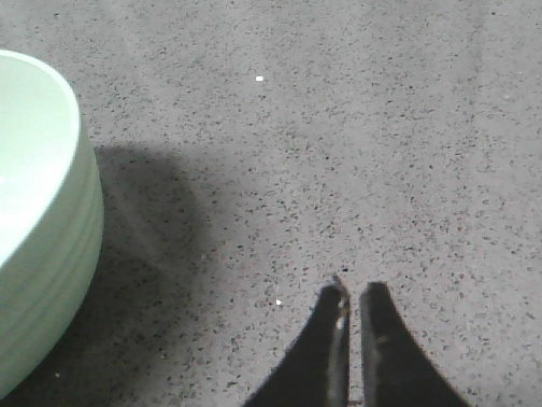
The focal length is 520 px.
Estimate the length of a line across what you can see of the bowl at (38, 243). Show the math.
True size: about 12.1 cm
Edge pixels: (52, 68), (52, 348)
Size in the image = 348 - 68 = 280 px
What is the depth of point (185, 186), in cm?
31.9
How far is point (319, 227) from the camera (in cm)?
28.6
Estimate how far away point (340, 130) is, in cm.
34.0
